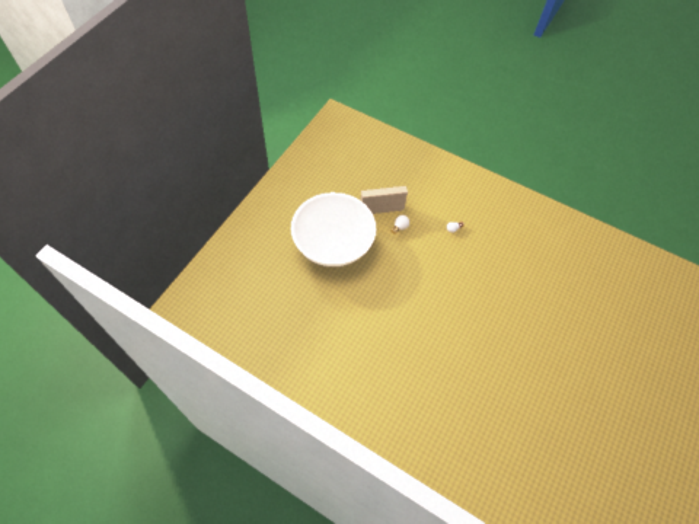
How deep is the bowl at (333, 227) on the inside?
0.065 m.
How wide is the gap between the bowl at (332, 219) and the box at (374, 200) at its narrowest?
0.013 m.
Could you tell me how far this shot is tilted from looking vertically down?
29°.
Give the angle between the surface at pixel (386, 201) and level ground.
88°.
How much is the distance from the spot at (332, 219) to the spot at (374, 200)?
0.096 m.
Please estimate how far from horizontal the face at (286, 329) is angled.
0°.
